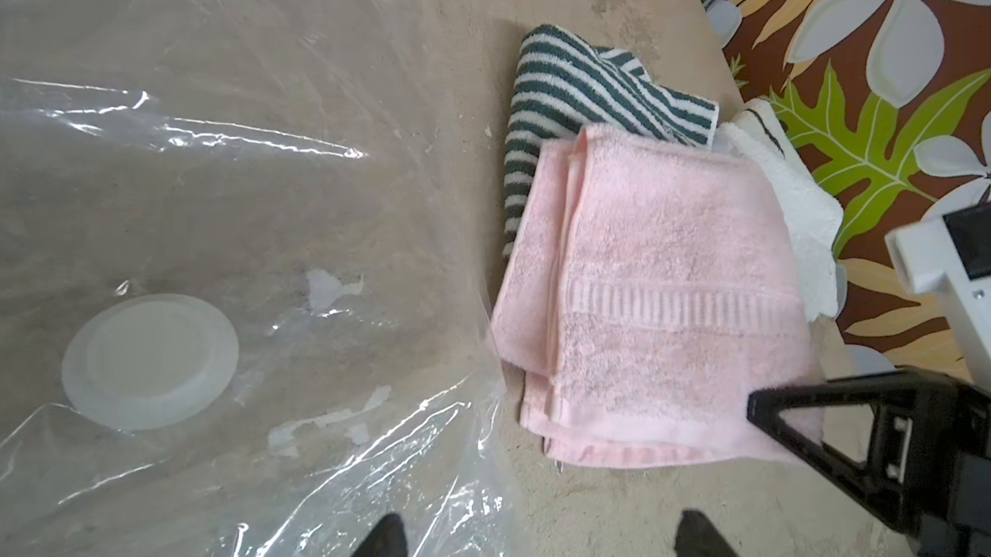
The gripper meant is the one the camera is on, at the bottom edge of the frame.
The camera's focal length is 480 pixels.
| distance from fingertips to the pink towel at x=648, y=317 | 7.8 inches. |
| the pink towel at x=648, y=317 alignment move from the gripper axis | Right: 2.3 inches, down: 2.5 inches. |
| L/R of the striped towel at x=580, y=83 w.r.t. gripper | Right. |
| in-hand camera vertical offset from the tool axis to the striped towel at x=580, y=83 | Up: 1.5 inches. |
